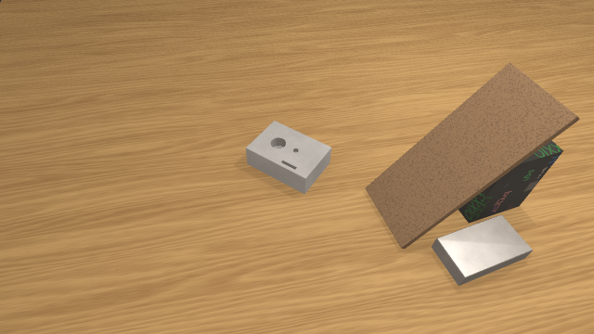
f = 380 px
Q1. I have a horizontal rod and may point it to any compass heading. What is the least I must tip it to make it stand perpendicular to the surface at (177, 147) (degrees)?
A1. about 90°

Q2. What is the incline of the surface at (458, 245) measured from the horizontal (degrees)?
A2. about 0°

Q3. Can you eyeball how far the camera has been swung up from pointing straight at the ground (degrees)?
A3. about 41°

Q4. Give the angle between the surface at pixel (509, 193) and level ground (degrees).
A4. about 90°

